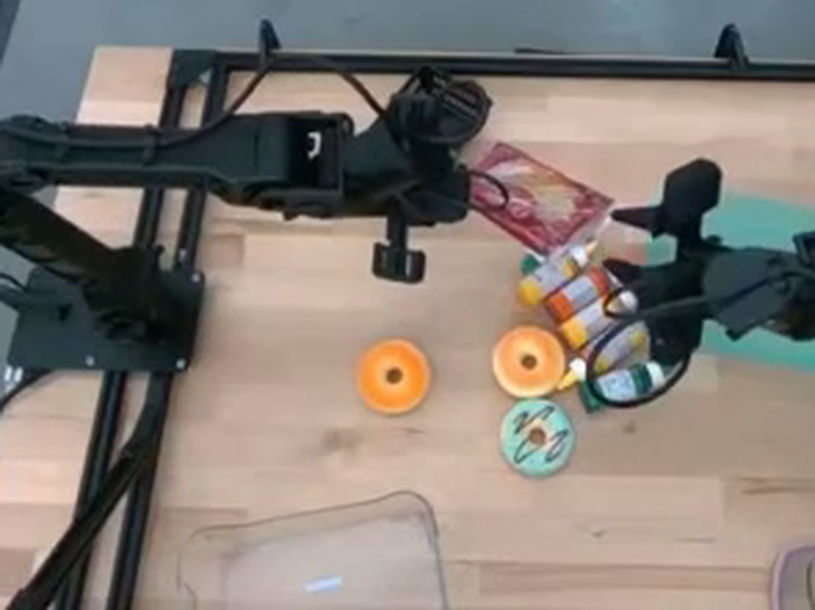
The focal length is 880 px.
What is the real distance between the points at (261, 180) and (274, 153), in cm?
2.5
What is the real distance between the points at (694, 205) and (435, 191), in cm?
23.2
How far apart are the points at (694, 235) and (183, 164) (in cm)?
42.7
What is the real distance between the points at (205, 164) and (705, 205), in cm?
41.1
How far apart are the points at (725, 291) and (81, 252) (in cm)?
59.7
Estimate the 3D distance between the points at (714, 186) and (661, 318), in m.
0.125
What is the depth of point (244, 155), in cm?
69.3
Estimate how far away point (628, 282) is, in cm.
82.6
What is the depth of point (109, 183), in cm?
69.1
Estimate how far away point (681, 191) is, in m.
0.735
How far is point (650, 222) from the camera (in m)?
0.781
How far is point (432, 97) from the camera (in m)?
0.833
